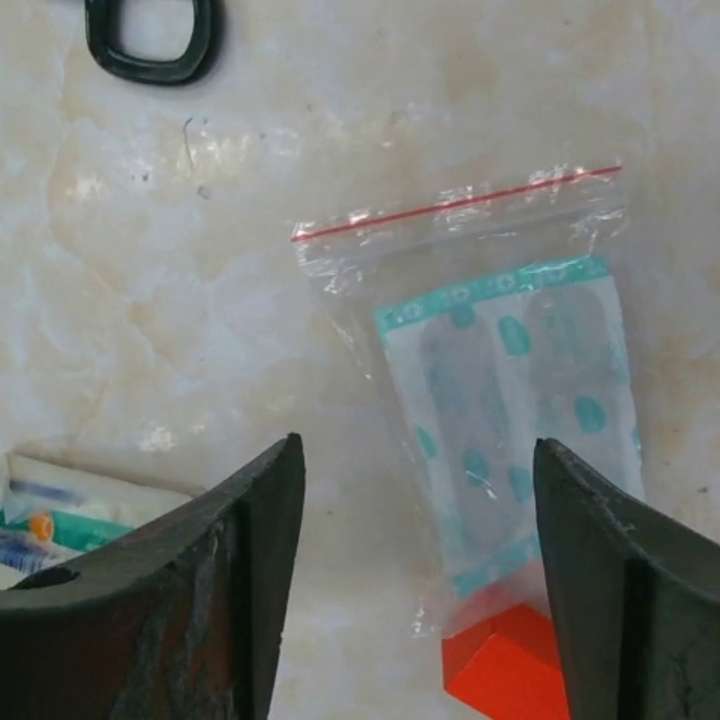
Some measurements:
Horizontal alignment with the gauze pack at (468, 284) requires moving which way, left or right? right
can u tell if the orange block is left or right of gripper right
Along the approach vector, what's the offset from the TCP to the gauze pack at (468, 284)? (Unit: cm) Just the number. 5.1
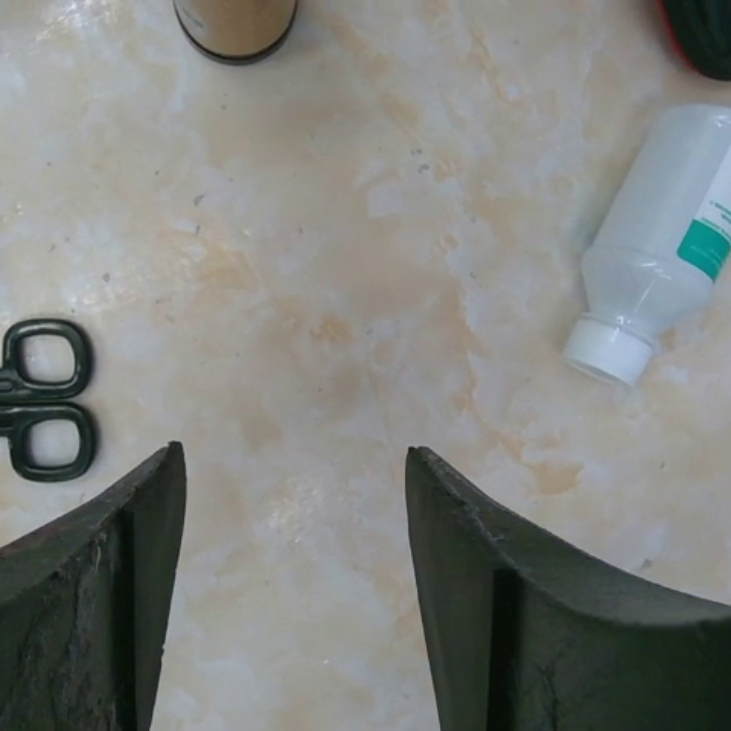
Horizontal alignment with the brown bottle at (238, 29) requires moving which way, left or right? left
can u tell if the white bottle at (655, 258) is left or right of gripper right
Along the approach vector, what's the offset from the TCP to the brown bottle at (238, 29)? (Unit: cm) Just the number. 14.7
